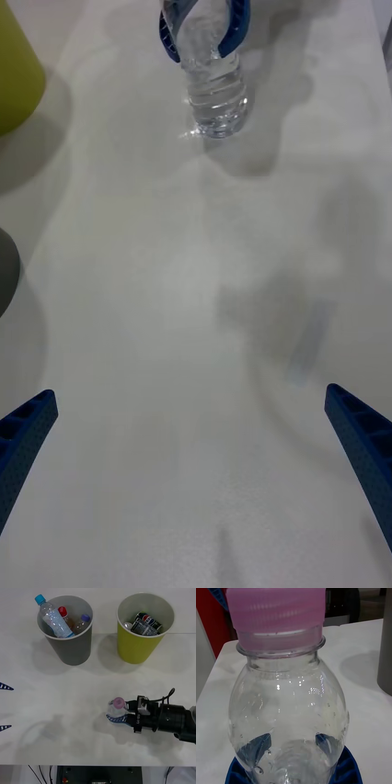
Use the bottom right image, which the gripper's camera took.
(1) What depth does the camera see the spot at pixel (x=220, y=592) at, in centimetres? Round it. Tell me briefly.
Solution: About 32 cm.
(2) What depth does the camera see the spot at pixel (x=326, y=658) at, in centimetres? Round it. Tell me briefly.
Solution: About 52 cm.
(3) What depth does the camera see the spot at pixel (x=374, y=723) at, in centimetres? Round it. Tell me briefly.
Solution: About 28 cm.
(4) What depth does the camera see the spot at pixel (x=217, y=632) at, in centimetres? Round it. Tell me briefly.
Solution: About 107 cm.
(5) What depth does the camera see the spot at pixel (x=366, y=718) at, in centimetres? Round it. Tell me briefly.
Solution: About 29 cm.
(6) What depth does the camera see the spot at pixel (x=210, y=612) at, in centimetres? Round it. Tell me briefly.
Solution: About 103 cm.
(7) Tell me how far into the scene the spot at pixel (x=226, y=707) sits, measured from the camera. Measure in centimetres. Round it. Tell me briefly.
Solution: Somewhere near 35 cm.
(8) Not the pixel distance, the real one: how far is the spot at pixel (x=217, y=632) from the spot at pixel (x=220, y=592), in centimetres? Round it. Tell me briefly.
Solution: ~85 cm
